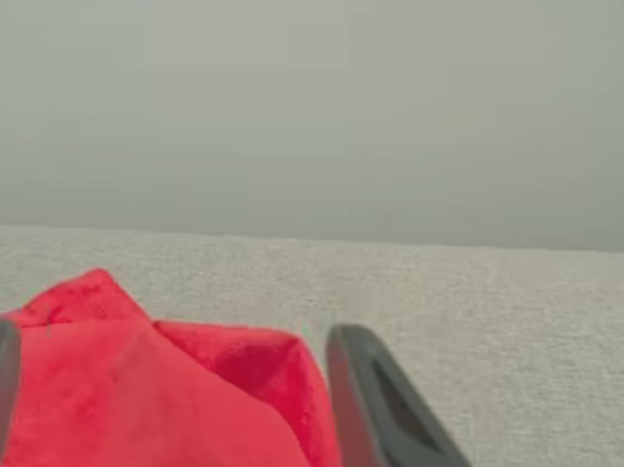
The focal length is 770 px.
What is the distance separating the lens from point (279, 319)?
0.371 m

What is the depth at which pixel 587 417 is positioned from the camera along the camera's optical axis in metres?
0.327

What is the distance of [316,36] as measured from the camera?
598mm

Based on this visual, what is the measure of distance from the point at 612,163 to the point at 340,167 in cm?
19.6

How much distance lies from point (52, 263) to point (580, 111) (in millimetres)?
398

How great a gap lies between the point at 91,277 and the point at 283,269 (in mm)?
118

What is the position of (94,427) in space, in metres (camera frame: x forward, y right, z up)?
(0.226, -0.066, -0.060)

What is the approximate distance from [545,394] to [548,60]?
0.322 m

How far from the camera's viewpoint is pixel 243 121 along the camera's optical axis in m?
0.638

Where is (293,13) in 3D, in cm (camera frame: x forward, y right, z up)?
(59.1, -1.6, 16.4)

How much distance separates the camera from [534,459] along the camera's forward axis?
303 mm

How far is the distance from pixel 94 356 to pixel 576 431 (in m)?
0.189

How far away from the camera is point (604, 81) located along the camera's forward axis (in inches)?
23.33

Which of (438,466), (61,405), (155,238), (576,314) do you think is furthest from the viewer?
(155,238)

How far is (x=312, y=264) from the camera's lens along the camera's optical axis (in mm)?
432

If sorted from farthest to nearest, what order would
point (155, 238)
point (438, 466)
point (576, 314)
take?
point (155, 238) → point (576, 314) → point (438, 466)

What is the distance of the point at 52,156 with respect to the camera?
2.225ft

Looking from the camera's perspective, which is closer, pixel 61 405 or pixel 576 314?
pixel 61 405

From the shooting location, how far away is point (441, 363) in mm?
352

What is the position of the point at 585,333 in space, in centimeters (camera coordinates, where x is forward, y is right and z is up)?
(38.1, 12.2, -4.7)

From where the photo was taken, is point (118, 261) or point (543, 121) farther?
point (543, 121)

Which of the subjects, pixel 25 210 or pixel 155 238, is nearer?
pixel 155 238

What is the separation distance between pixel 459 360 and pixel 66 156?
446 mm
